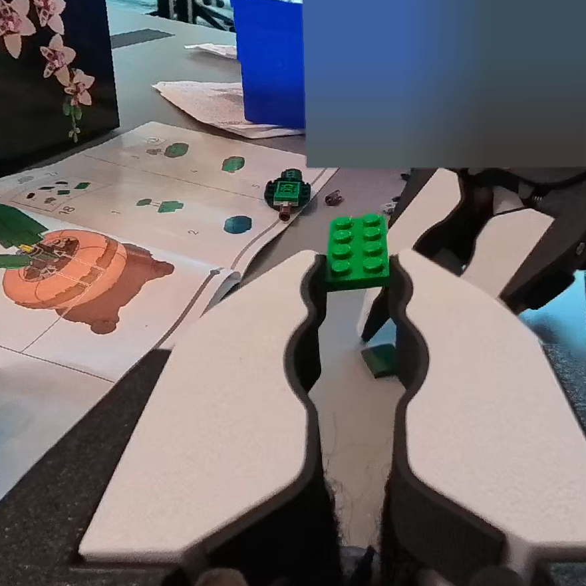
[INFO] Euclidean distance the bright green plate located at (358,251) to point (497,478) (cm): 7.8
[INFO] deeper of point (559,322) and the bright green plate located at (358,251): point (559,322)
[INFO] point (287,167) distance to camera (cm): 42.7
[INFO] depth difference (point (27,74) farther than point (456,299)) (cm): 26.6
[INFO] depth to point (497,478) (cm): 6.8
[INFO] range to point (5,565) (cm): 6.7
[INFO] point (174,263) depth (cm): 28.1
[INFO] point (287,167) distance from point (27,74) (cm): 18.0
